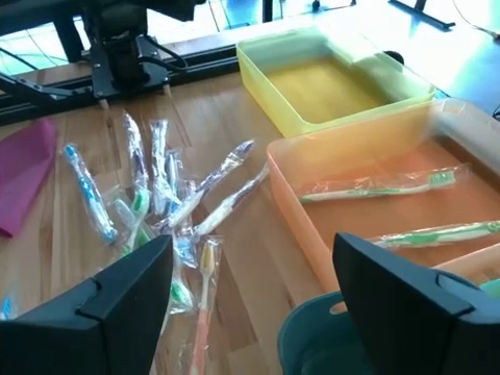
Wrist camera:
Q: To drag the orange bin at (434, 135) away from the centre of the photo, which way should it be pulled, left or right?
A) left
B) right
A: B
Q: If the wrist turned the camera toward the orange bin at (434, 135), would it be turning left or right?
A) right
B) left
A: A
